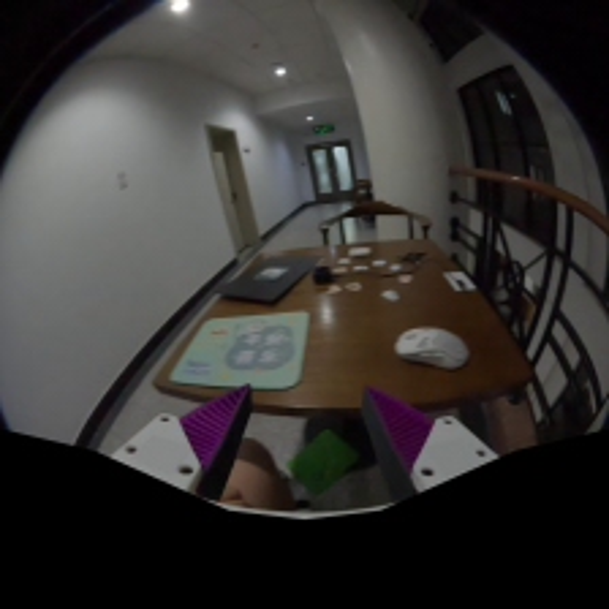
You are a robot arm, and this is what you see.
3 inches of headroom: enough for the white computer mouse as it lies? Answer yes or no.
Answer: yes
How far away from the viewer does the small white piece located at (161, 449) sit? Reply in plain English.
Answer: Along the camera's viewing axis, the small white piece located at (161, 449) is 2.7 inches out.
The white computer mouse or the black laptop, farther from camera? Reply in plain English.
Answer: Depth comparison of the white computer mouse and the black laptop: the farther is the black laptop.
